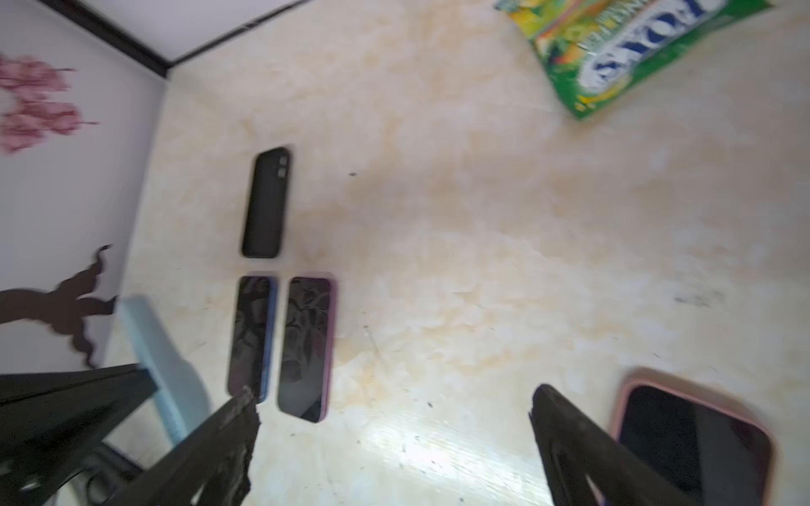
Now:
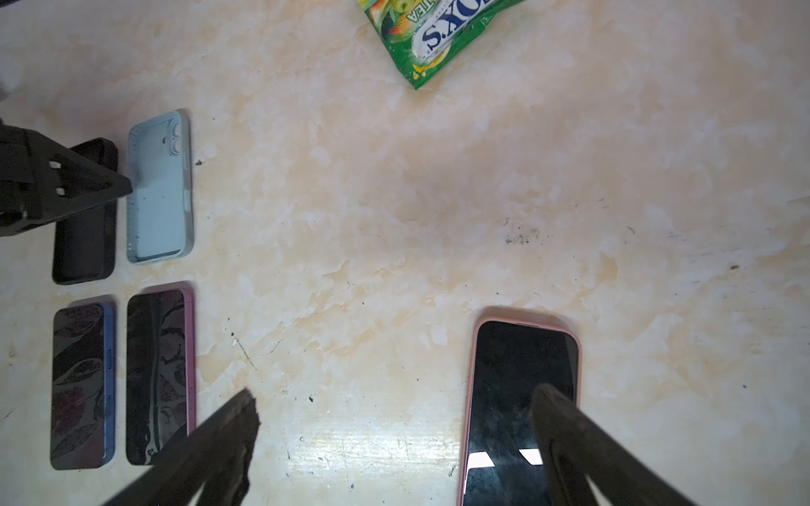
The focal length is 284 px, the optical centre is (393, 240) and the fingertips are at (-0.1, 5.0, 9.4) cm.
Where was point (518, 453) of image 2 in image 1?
out of view
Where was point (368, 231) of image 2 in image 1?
[505, 259]
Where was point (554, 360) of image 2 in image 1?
[733, 453]
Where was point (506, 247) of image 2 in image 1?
[674, 306]
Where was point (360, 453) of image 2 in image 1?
[472, 471]
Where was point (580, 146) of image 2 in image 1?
[802, 203]
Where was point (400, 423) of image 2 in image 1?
[519, 457]
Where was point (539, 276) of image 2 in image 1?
[720, 349]
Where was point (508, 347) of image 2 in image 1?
[669, 421]
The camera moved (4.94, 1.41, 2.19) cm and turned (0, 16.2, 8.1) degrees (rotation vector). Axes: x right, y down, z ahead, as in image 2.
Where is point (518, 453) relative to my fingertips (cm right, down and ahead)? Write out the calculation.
In image 1: out of view, so can't triangulate
Depth ~ 20.0 cm
Right of the camera ~ 8.8 cm
Down from the camera ~ 14.1 cm
Offset = (right, down, depth) - fingertips = (8.8, 14.1, 20.0) - (-0.1, 5.0, 9.4) = (8.9, 9.1, 10.6) cm
Between the fingers? no
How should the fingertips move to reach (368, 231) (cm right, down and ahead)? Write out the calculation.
In image 1: (505, 259)
Lens distortion: small
Without the rotation = (505, 259) rotated by (0, -16.2, -8.1) degrees = (421, 248)
Parallax in x = 421 - 368 = 53 px
Pixels from centre = 421 - 393 = 28 px
Depth = (focal length * move right - pixels from centre * move ahead) / parallax = (284 * 4.94 - 28 * 2.19) / 53 = (1402.96 - 61.32) / 53 = 1341.64 / 53 = 25.3 cm
Right of the camera = (x - centre x) * depth / focal length = (368 - 393) * 25.3 / 284 = -2.2 cm
Down from the camera = (y - centre y) * depth / focal length = (231 - 240) * 25.3 / 284 = -0.8 cm
Offset = (right, down, depth) - fingertips = (-2.2, -0.8, 25.3) - (-0.1, 5.0, 9.4) = (-2.1, -5.8, 15.9) cm
Between the fingers? no
